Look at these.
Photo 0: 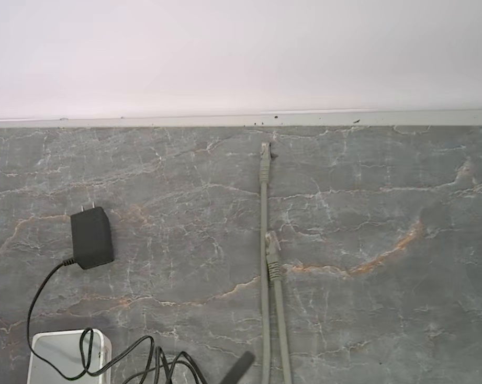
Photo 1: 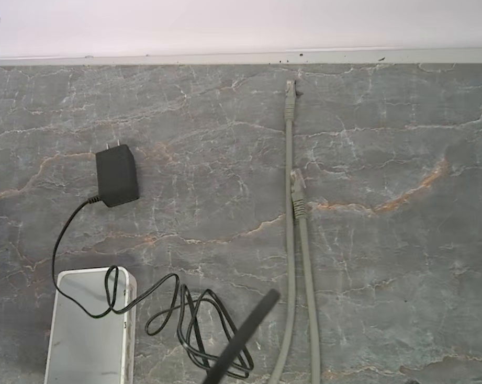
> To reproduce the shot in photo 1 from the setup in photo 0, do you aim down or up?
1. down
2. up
1. down
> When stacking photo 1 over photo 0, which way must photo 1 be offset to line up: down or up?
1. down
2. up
1. down
